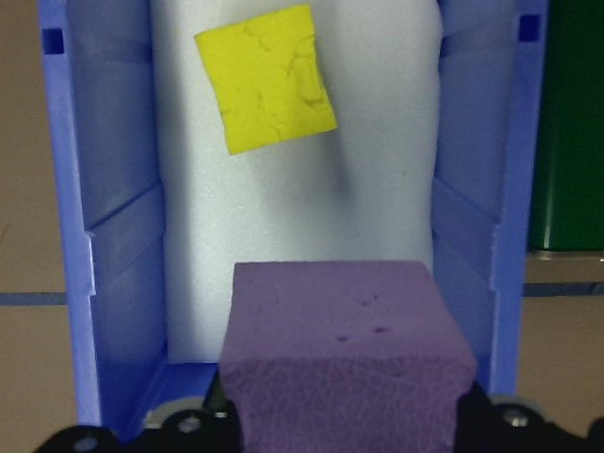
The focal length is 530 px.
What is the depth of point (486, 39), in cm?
24.1
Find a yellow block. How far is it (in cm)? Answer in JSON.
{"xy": [263, 76], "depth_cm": 25.7}
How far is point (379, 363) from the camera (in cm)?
11.4
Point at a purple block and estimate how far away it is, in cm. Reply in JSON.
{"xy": [348, 356], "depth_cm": 11.4}
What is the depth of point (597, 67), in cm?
27.4
